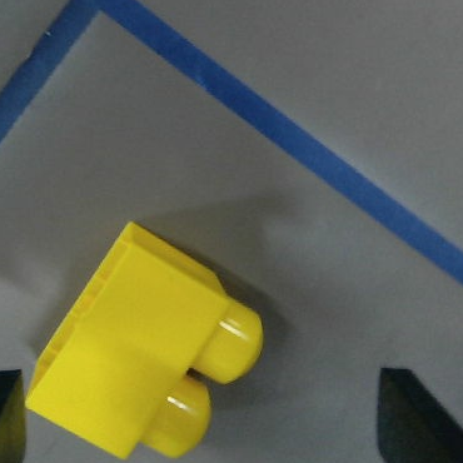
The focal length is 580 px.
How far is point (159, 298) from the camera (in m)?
0.18
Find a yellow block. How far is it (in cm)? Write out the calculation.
Pixel: (153, 317)
Edges: (91, 442), (207, 268)
Apparent size = sqrt((207 - 91)^2 + (442 - 268)^2) = 209 px
Physical size: about 6.5 cm
Distance from the camera = focal length * physical size / apparent size = 580 * 6.5 / 209 = 18.0 cm
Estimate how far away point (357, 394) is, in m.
0.22
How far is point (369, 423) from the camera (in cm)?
21.9
